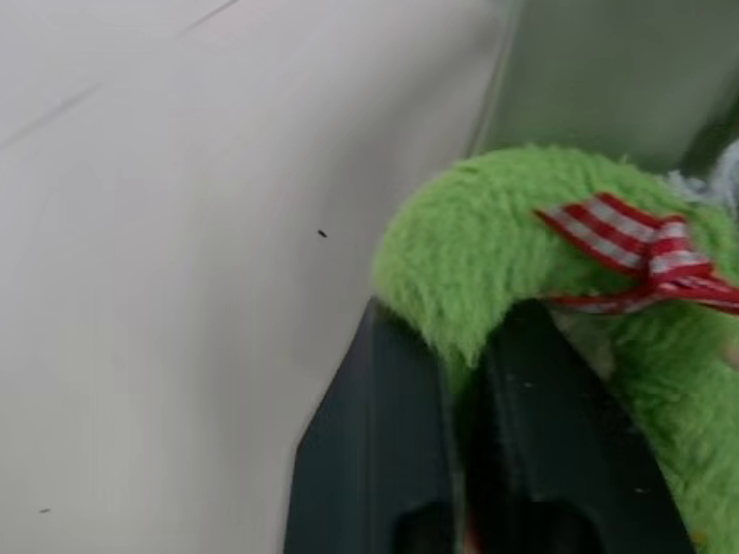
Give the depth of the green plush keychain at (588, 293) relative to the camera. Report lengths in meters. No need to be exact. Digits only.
0.08
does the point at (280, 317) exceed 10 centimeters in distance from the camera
yes
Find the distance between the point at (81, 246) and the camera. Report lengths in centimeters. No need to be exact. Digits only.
20
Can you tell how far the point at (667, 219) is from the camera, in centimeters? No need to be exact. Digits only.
8
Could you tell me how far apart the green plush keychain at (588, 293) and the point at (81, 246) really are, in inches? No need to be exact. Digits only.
7
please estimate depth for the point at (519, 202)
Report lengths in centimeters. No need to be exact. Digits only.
8
